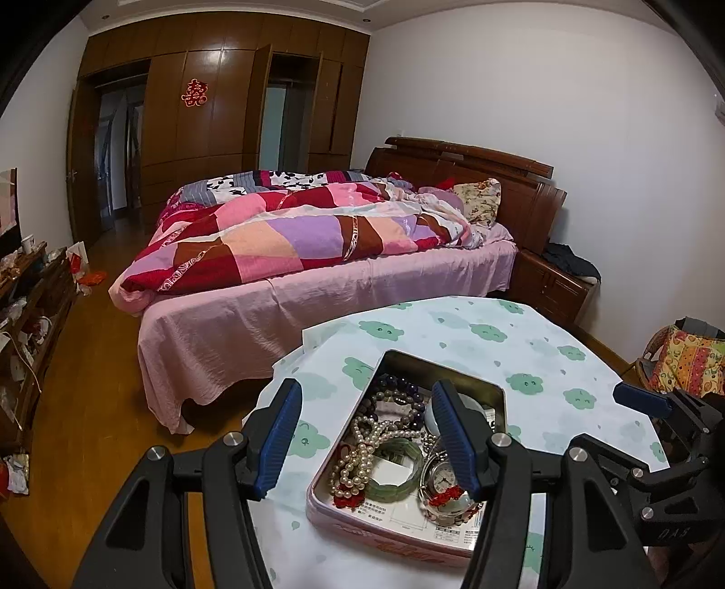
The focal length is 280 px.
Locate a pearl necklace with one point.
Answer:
[358, 453]

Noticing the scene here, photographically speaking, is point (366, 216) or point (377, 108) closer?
point (366, 216)

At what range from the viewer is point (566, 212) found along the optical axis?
1.469m

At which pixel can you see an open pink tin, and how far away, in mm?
(399,539), 137 mm

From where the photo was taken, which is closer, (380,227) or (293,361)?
(293,361)

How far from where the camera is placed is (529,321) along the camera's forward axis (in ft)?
1.602

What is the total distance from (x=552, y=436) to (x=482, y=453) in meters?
0.309

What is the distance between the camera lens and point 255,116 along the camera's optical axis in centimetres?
222.0

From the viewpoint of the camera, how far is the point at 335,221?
0.976 meters

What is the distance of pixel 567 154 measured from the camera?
1.308 m

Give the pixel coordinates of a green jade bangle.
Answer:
(394, 462)

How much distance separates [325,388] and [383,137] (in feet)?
10.621

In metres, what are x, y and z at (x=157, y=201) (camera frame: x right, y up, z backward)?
(-2.219, 1.181, -2.186)

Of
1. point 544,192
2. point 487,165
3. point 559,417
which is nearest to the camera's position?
point 559,417

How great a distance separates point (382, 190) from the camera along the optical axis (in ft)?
5.067

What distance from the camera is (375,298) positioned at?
3.316ft

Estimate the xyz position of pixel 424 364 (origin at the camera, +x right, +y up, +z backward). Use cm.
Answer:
(6.6, -5.8, -30.7)

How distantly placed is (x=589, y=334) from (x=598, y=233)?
2.339 ft

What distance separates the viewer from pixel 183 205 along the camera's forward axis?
1204 mm

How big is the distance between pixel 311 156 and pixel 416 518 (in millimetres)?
3543
